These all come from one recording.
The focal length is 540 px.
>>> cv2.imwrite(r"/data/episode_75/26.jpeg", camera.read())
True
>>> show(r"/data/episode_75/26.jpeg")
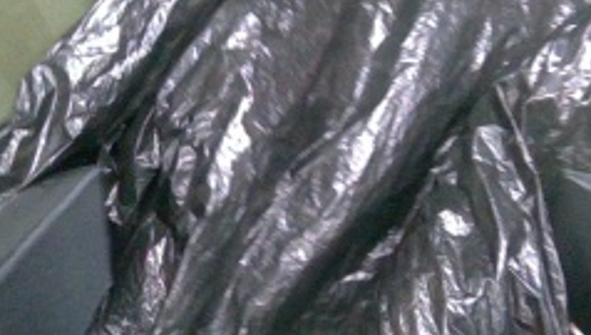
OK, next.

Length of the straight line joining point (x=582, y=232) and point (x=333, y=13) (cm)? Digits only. 6.5
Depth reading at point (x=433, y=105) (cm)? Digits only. 10.5
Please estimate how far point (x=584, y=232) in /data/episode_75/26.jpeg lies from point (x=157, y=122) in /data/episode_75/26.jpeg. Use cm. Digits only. 7.8
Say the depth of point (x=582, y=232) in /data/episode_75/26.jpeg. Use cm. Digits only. 9.0
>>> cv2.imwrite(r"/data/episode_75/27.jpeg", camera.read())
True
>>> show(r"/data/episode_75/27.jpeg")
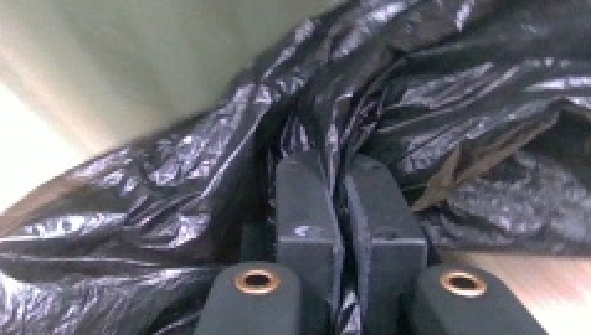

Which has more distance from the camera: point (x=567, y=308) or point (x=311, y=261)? point (x=567, y=308)
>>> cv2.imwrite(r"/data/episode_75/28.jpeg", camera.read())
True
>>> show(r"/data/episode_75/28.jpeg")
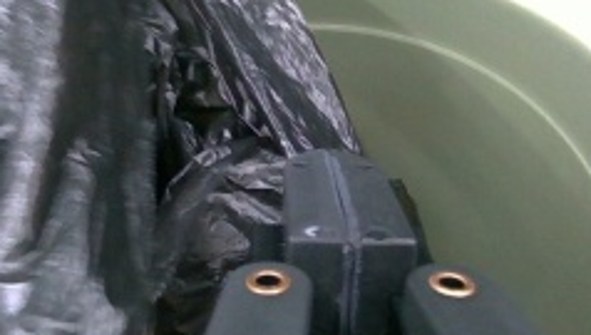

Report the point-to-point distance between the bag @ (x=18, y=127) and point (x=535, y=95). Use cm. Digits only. 16.2
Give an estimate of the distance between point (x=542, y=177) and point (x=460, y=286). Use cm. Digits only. 13.6
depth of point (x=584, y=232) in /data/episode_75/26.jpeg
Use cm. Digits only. 8.9
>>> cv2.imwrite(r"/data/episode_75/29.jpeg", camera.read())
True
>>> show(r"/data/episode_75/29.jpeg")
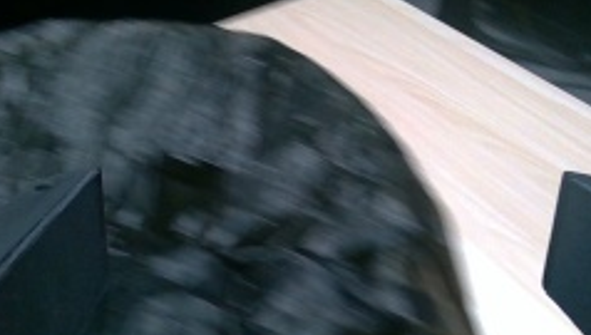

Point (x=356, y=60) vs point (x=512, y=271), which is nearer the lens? point (x=512, y=271)
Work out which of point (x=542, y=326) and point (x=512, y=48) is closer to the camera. point (x=542, y=326)
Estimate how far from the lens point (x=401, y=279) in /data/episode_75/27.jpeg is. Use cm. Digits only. 7.5
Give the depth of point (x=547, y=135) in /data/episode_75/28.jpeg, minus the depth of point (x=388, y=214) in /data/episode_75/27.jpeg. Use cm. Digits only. 10.5
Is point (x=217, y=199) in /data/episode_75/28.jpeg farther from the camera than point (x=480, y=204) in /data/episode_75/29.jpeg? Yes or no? No.
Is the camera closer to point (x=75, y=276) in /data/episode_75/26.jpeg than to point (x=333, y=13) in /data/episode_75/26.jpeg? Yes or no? Yes.
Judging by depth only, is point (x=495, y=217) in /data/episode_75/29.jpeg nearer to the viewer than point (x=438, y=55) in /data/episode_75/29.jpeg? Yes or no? Yes.
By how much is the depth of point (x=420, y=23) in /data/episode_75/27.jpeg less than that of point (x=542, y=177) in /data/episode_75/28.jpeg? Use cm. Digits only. 8.2
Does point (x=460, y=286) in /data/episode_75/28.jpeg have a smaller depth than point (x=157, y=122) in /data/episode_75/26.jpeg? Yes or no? Yes.
